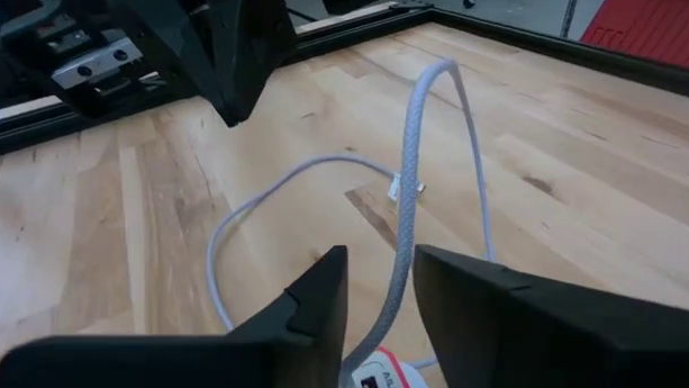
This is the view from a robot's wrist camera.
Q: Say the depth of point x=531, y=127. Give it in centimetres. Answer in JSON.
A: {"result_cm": 36.2}
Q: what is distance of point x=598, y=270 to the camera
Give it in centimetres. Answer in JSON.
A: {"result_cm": 22.5}
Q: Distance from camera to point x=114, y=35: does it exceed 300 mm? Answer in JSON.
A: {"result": false}
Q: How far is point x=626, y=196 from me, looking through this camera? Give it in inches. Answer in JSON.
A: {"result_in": 10.8}
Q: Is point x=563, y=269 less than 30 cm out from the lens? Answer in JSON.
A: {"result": true}
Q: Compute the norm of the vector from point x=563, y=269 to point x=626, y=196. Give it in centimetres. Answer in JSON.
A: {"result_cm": 10.0}
